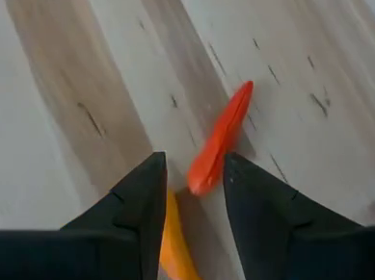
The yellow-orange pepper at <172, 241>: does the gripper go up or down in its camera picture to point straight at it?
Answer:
down
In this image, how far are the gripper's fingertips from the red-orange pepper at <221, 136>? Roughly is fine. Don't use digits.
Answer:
four centimetres
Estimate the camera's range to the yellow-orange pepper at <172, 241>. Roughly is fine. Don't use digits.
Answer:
fourteen centimetres
